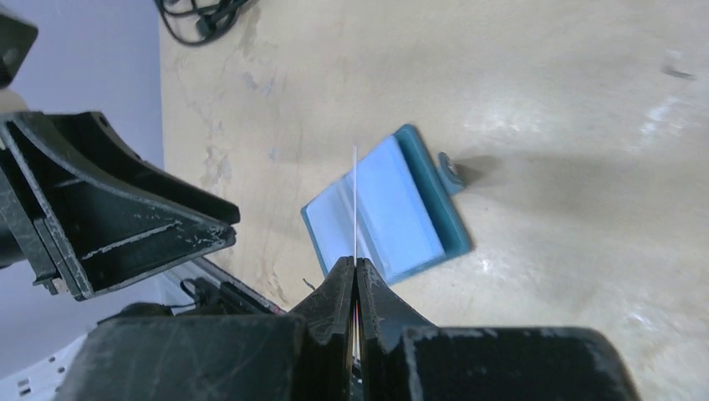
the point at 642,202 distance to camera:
7.2 inches
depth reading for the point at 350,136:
12.6 inches
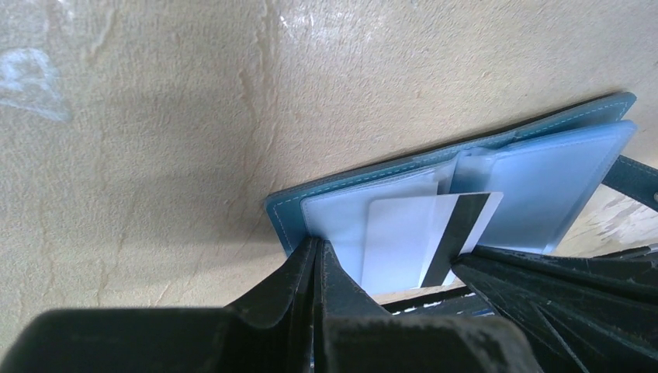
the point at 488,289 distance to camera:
6.2 inches
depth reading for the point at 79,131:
3.2 inches
